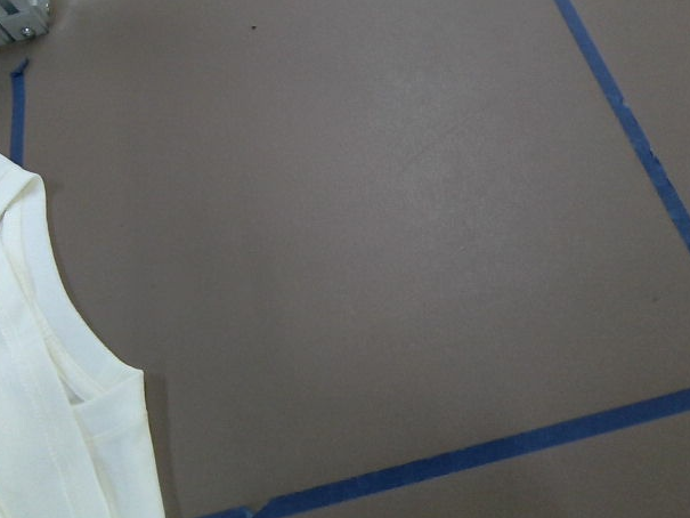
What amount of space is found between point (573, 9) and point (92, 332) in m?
0.380

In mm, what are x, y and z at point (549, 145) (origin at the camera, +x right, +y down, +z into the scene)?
(126, -70, 324)

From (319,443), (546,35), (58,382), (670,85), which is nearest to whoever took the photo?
(319,443)

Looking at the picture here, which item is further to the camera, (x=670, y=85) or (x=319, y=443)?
(x=670, y=85)

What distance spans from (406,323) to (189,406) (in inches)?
5.07

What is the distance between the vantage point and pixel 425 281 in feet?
0.993

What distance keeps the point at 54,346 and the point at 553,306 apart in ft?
0.952

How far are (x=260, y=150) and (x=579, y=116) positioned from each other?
0.206 m

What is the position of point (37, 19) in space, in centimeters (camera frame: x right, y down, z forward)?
(-23.5, -18.3, 40.1)

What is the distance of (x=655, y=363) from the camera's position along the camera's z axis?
0.269 meters

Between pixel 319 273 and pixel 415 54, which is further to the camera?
pixel 415 54

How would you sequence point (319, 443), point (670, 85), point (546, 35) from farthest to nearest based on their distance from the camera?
point (546, 35) → point (670, 85) → point (319, 443)

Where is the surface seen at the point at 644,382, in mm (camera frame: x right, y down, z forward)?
(152, 63, 266)

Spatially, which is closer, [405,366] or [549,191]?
[405,366]

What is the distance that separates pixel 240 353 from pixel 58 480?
0.115 metres

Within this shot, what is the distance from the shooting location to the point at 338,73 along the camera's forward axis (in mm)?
367

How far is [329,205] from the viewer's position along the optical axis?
1.081 feet

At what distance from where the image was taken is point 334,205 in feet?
1.079

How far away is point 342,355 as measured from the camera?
11.53 inches

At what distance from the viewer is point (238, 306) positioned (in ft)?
1.026

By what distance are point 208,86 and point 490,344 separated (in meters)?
0.263

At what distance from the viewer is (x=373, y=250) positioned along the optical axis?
1.031ft

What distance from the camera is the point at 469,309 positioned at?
0.293 m
